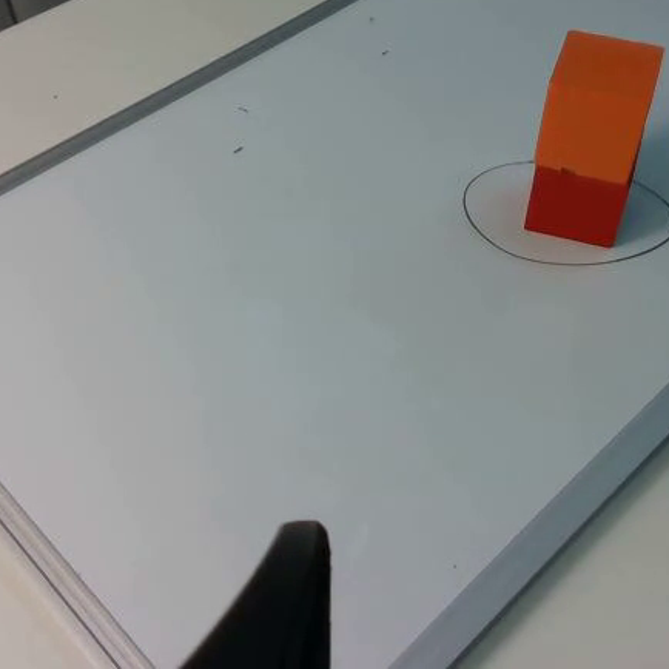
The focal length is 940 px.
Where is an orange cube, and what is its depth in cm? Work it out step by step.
Pixel: (605, 76)
Edges: (568, 237), (613, 37)
Size in pixels = √((613 − 568)² + (237 − 37)²) = 205 px
Real size ≈ 10.8 cm
Depth = focal length × real size / size in pixels = 940 × 10.8 / 205 = 49.5 cm
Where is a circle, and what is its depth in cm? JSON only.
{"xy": [495, 198], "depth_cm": 56.0}
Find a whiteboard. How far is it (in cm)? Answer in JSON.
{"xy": [238, 322], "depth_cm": 50.4}
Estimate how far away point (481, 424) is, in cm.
45.6
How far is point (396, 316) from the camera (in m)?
0.502
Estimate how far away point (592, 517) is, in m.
0.426
